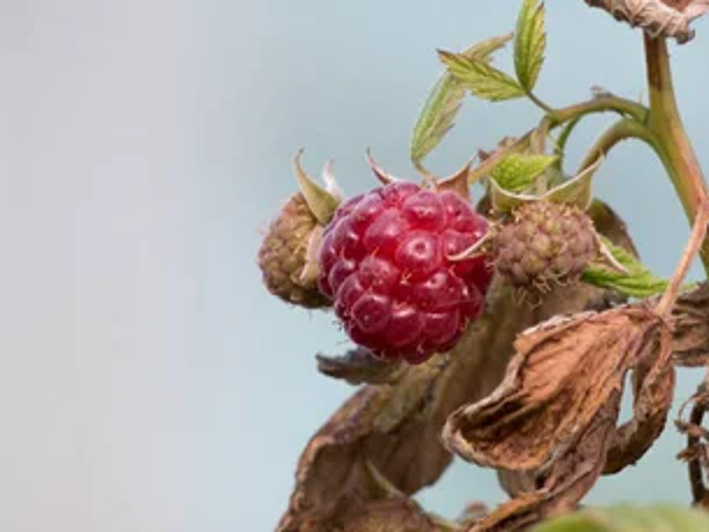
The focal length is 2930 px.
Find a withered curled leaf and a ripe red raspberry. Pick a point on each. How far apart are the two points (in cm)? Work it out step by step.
Withered curled leaf: at (398, 428), depth ~ 34.9 cm
Ripe red raspberry: at (405, 270), depth ~ 31.8 cm
Offset across the image ~ 1.9 cm
Depth offset = 34.9 - 31.8 = 3.1 cm
Total distance = sqrt(offset across the image**2 + depth offset**2) = sqrt(1.9**2 + 3.1**2) = 3.6 cm
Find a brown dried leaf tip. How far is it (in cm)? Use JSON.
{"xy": [559, 423], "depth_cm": 29.9}
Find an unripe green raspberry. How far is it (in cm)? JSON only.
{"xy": [294, 254], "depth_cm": 33.7}
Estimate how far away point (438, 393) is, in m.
0.34
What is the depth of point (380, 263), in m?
0.32
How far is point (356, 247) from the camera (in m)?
0.33
